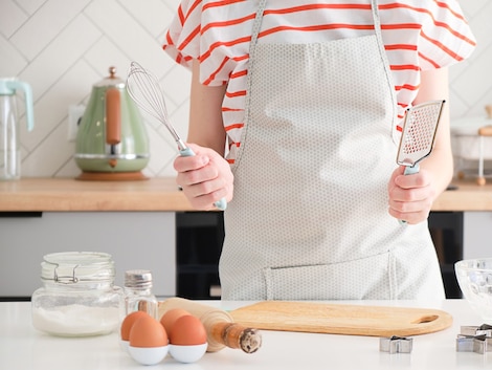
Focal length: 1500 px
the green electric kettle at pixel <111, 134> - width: 0.16 metres
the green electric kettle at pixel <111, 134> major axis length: 0.26 metres
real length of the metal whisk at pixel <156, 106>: 0.27 metres
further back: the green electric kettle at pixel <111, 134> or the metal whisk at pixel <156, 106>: the green electric kettle
